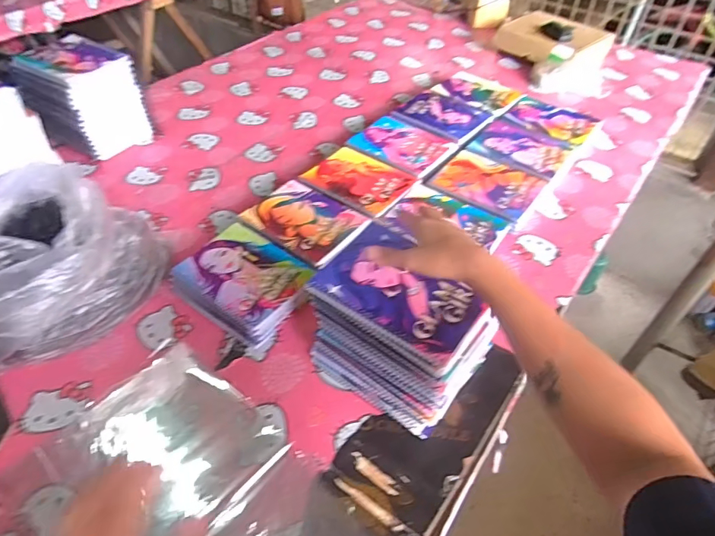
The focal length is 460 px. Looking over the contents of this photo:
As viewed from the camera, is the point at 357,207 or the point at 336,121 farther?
the point at 336,121

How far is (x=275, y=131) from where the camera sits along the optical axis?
1.17m

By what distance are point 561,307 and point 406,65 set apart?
1.01 metres

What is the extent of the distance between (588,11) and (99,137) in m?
1.68

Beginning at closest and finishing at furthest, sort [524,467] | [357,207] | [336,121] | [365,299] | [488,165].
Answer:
[365,299] < [357,207] < [488,165] < [336,121] < [524,467]

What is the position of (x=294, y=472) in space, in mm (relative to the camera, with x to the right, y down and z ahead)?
(-80, 259, 582)

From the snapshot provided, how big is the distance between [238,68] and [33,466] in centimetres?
121.0

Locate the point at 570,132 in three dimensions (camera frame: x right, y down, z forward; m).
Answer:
(0.508, -0.324, 1.098)

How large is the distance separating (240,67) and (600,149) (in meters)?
1.06

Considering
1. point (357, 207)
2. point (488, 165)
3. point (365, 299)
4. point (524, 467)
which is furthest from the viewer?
point (524, 467)

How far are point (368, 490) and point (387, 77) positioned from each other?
1.21m

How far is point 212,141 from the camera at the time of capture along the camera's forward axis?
1140 mm

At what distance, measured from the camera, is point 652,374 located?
167.8 cm

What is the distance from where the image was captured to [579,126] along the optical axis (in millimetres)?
1116

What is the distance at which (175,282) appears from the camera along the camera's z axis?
77.2 centimetres

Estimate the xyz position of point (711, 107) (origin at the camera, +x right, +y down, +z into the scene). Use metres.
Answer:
(1.235, -0.561, 1.603)

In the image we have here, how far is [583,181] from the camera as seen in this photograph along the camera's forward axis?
102.7 centimetres

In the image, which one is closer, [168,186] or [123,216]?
[123,216]

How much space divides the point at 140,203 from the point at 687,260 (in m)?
1.99

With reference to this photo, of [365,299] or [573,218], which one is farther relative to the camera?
[573,218]

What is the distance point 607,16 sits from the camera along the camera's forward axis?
1631 millimetres

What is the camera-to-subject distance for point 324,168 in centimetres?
98.5

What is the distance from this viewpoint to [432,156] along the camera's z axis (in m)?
1.02
